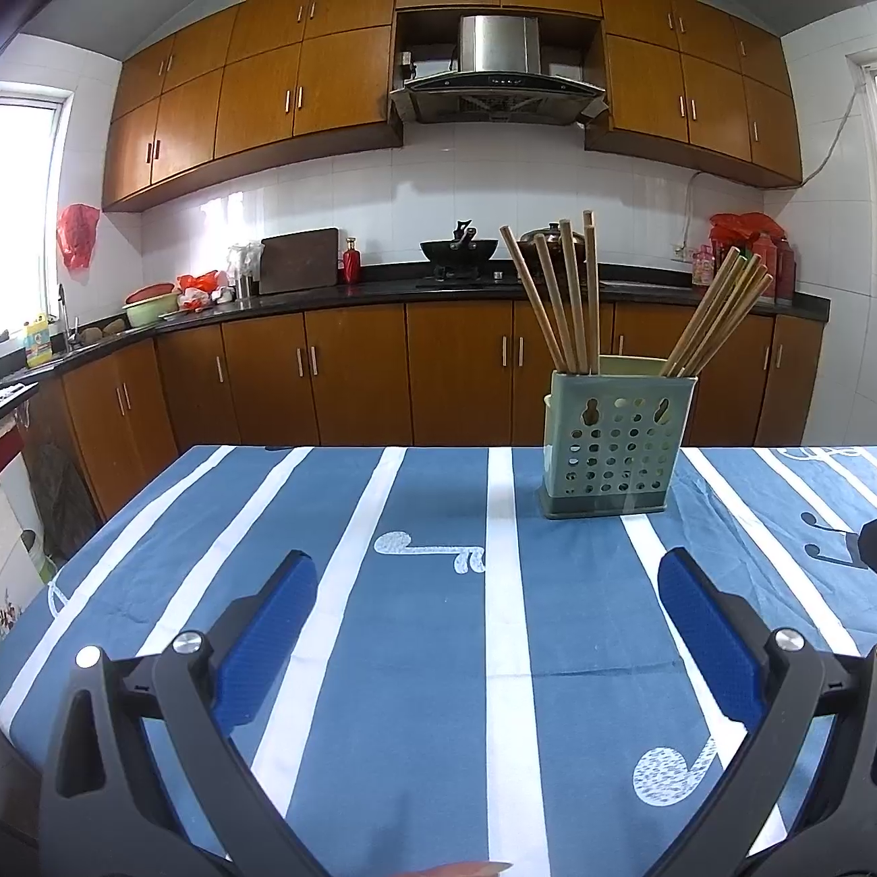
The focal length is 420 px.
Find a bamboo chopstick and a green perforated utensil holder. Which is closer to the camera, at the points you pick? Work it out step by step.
Bamboo chopstick: at (593, 357), depth ≈ 31.9 cm
Green perforated utensil holder: at (612, 434), depth ≈ 36.0 cm
Depths: 31.9 < 36.0
Closer to the camera: bamboo chopstick
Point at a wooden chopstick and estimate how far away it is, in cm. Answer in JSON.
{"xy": [529, 285], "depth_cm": 29.7}
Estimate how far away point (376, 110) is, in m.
1.227
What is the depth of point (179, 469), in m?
0.460
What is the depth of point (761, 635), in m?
0.068
